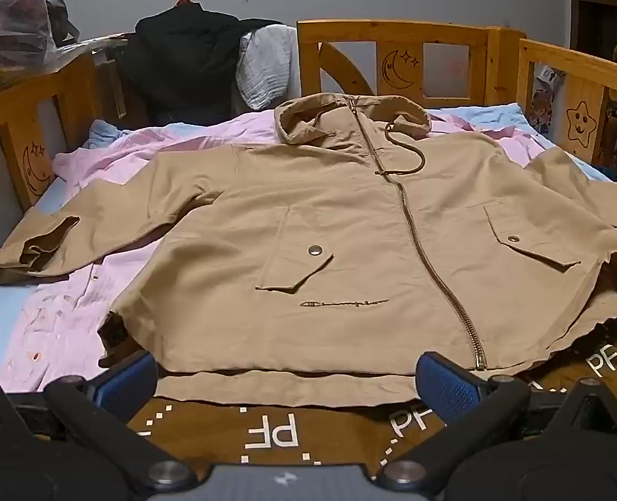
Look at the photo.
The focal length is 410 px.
the black garment near (185, 59) distance from the pink sheet near (65, 326) (centimetres):
89.3
depth of the tan jacket near (365, 228) (centimetres):
48.0
measured distance the tan jacket near (365, 228) to the brown patterned blanket near (283, 435) (centimetres):
29.0
viewer distance to the black garment near (185, 59) (centimetres):
98.3
